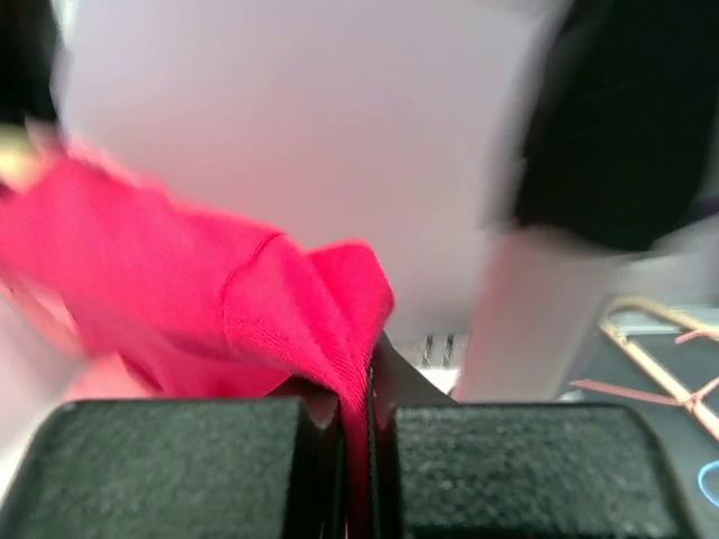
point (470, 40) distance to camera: 0.43 m
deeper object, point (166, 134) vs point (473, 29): point (166, 134)
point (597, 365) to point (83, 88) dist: 0.74 m
